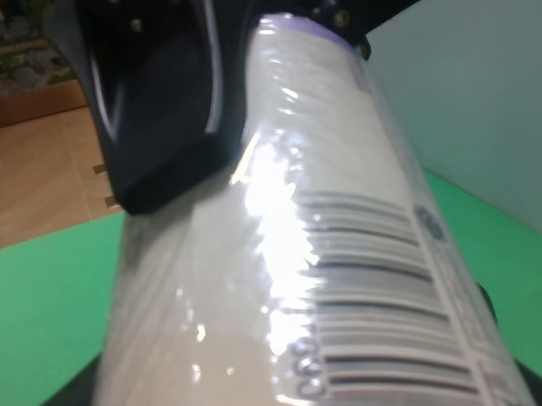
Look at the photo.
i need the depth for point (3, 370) 50.3 centimetres
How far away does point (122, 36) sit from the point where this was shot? 12.2 centimetres
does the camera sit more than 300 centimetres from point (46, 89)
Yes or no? No
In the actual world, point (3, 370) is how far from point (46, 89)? 178.2 centimetres
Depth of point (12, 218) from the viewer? 149.6 centimetres
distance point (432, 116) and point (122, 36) 60.8 centimetres
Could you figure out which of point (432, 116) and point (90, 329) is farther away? Point (432, 116)
